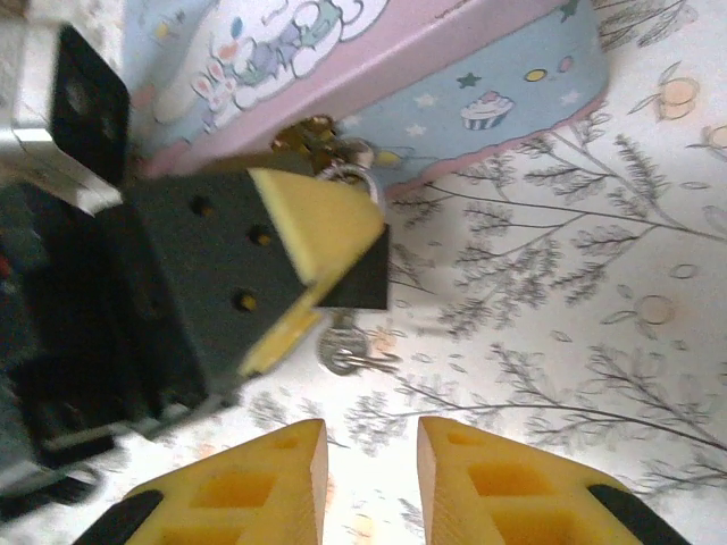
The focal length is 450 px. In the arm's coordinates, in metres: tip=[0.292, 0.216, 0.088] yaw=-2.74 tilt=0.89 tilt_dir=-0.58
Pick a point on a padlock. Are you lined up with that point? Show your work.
Padlock: at (364, 285)
Where the gripper would land if lowered vertically: (492, 420)
Gap right in the image ~ -0.020 m
Gap up in the image ~ 0.042 m
Image right, in the arm's axes = (cos(yaw), sin(yaw)) = (cos(-2.74), sin(-2.74)) = (-0.920, -0.391)
Image up, in the arm's axes = (-sin(yaw), cos(yaw)) = (0.391, -0.920)
Move = gap right * image right + gap up * image up = -0.020 * (-0.920, -0.391) + 0.042 * (0.391, -0.920) = (0.035, -0.031) m
Goal = tip + move = (0.292, 0.216) + (0.035, -0.031) = (0.327, 0.185) m
Length of the move = sqrt(0.035**2 + (-0.031)**2) = 0.047 m
Lined up (within 0.02 m)? 0.047 >= 0.02, so no
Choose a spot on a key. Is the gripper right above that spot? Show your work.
Key: at (339, 349)
Where the gripper would land if lowered vertically: (492, 420)
Gap right in the image ~ -0.065 m
Gap up in the image ~ 0.029 m
Image right, in the arm's axes = (cos(yaw), sin(yaw)) = (cos(-2.74), sin(-2.74)) = (-0.920, -0.391)
Image up, in the arm's axes = (-sin(yaw), cos(yaw)) = (0.391, -0.920)
Move = gap right * image right + gap up * image up = -0.065 * (-0.920, -0.391) + 0.029 * (0.391, -0.920) = (0.071, -0.001) m
Goal = tip + move = (0.292, 0.216) + (0.071, -0.001) = (0.363, 0.215) m
Length of the move = sqrt(0.071**2 + (-0.001)**2) = 0.071 m
Lined up (within 0.02 m)? 0.071 >= 0.02, so no
